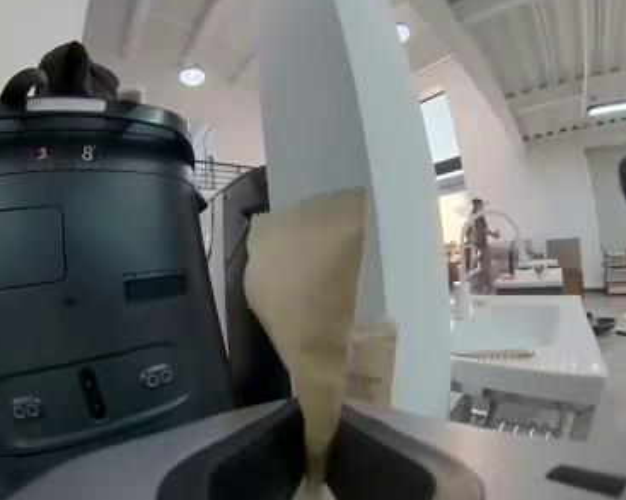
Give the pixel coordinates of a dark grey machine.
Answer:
(67,290)

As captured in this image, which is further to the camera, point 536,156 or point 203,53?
point 203,53

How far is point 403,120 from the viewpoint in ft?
1.219

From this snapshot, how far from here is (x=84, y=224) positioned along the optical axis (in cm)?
33.9

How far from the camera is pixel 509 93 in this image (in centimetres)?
267.1

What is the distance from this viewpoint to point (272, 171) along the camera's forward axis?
482 millimetres

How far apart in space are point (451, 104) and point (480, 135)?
3.137 feet

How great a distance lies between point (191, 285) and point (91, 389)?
0.852 ft

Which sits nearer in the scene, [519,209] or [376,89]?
[376,89]

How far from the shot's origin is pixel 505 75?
2.338m

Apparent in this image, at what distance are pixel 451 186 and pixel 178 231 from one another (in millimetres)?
5959

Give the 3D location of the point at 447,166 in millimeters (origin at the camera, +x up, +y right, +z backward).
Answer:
(1890, 2948, -5250)

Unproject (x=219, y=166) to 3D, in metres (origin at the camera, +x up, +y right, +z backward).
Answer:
(2.035, -2.234, -5.921)

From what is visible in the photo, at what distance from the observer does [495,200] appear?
4.502m

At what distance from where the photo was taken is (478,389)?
40.5 cm

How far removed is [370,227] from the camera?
0.303 m

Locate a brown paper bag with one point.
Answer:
[311, 314]

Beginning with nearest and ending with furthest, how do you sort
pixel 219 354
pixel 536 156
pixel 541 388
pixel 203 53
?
pixel 541 388
pixel 219 354
pixel 536 156
pixel 203 53

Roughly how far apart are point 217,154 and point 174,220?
612.1cm
